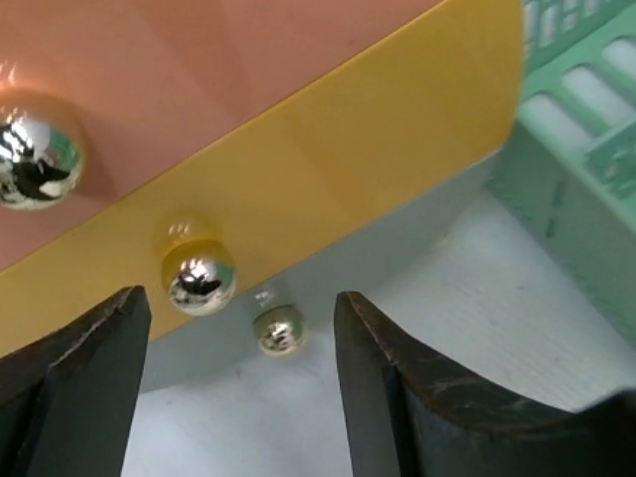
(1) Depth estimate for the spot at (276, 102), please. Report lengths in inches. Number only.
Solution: 5.3
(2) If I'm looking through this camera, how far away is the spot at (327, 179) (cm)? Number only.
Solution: 16.9
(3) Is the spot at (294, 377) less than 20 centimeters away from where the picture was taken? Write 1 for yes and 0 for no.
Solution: 0
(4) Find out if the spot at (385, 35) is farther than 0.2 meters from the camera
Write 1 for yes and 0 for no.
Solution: 0
